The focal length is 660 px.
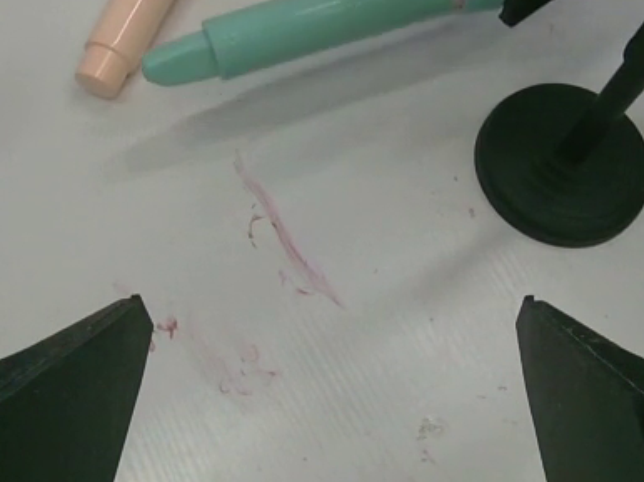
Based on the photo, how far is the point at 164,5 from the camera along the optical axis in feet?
1.338

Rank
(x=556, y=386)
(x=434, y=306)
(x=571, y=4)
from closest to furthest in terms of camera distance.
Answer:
(x=556, y=386)
(x=434, y=306)
(x=571, y=4)

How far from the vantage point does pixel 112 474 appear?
0.133m

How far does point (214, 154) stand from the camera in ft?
1.297

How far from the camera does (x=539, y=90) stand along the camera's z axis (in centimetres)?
41.0

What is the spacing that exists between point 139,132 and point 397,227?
0.542 ft

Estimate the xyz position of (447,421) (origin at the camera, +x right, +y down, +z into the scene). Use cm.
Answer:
(6.7, 9.6, 34.4)

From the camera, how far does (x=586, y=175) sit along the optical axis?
384 mm

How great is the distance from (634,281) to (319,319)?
0.620 feet

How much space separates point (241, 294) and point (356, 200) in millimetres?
87

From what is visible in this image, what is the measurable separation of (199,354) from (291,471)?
0.077m

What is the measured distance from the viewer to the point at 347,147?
1.316ft

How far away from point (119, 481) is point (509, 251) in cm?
24.5

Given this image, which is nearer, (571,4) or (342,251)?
(342,251)

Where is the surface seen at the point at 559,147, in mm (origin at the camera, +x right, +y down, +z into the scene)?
(143, -56, 383)

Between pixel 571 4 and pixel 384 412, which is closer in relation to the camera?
pixel 384 412

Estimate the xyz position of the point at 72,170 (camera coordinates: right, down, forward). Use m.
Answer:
(-0.144, -0.041, 0.387)

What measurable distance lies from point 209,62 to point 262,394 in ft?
0.571

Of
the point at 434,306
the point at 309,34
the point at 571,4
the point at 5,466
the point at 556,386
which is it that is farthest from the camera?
the point at 571,4

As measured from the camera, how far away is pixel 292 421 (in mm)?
341

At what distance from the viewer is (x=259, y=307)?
362 millimetres

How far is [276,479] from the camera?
33.0 cm

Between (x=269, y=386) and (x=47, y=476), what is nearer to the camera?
(x=47, y=476)
